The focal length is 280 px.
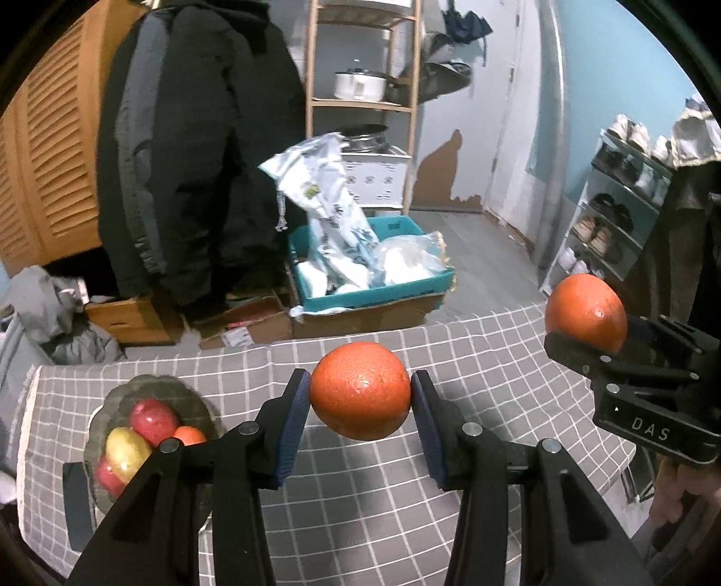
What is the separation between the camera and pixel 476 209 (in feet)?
5.927

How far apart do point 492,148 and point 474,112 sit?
295mm

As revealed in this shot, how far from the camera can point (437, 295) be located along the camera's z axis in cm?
64.3

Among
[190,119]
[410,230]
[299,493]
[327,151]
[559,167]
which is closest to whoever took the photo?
[299,493]

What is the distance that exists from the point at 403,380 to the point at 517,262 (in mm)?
1579

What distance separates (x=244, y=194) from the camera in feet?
1.762

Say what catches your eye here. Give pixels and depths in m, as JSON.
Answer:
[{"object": "checked tablecloth", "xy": [361, 505], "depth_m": 0.258}]

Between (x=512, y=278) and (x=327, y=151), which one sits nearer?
(x=327, y=151)

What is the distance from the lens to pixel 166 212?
40.4 cm

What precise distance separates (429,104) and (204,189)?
1.404 meters

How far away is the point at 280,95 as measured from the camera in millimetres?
530

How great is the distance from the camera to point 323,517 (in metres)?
0.237

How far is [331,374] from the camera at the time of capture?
0.106m

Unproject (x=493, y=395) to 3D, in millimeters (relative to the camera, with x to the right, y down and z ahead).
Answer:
(214, 145, 388)

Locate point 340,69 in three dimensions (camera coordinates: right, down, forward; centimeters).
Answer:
(-6.3, -83.0, 71.4)

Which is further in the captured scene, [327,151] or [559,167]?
[559,167]

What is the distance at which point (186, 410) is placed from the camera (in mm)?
317

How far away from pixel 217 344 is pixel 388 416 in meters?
0.702
